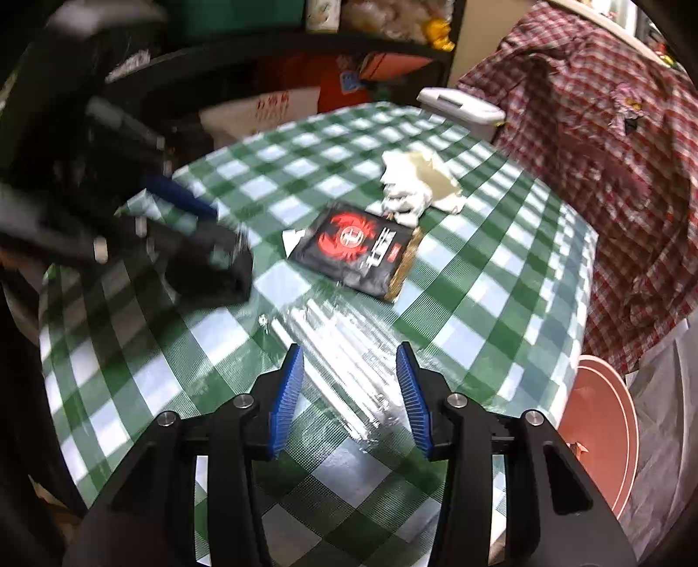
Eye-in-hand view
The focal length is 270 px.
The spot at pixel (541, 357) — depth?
The camera is 16.8 cm from the spot at pixel (541, 357).

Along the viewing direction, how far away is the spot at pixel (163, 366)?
The depth is 14.1 cm.

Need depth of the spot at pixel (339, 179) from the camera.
Looks like 27.3 cm.

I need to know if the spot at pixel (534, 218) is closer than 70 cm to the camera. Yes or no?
Yes

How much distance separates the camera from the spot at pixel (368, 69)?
47.7 cm.

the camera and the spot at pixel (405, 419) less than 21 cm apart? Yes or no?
Yes

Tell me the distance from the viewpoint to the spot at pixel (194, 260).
About 13.7 cm.

